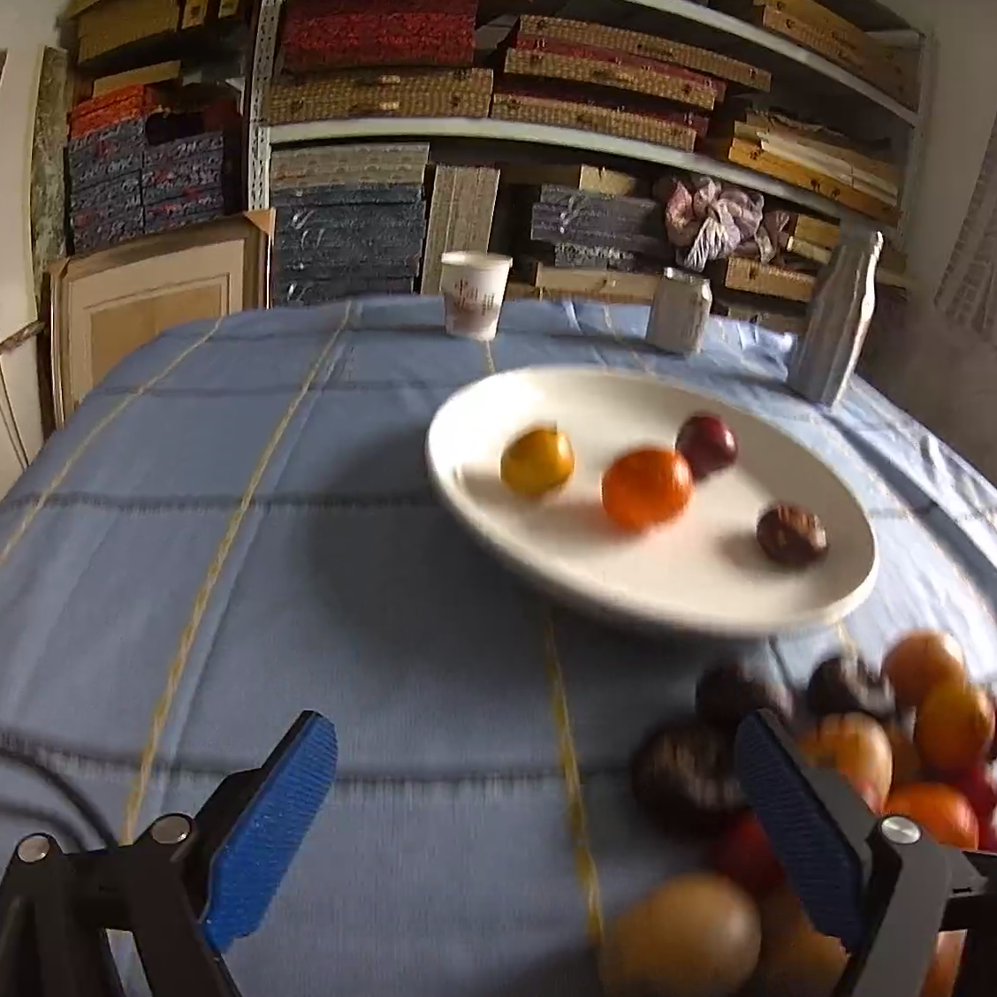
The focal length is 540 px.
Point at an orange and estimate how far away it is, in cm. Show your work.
Location: (648, 486)
Edge pixels: (602, 503), (690, 471)
Apparent size = √((690 - 602)² + (503 - 471)²) = 94 px
Physical size ≈ 4.8 cm
Distance = focal length · physical size / apparent size = 540 · 4.8 / 94 = 27.6 cm
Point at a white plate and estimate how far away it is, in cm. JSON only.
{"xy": [697, 574], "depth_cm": 25.8}
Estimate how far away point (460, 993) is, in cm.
11.9
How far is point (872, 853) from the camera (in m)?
0.063
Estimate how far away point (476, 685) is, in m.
0.206
